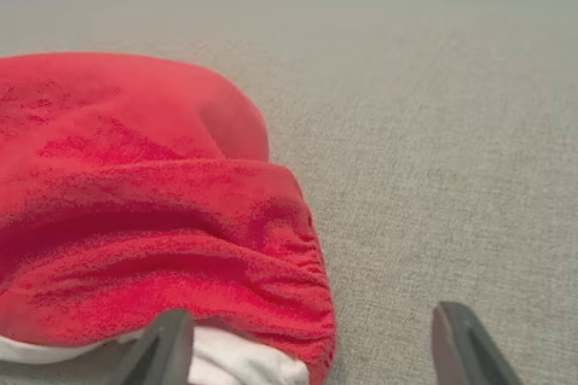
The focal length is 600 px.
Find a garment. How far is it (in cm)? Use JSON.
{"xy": [56, 199], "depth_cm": 15.9}
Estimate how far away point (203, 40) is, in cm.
37.8
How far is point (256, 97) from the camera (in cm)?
31.0
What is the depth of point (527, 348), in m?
0.18
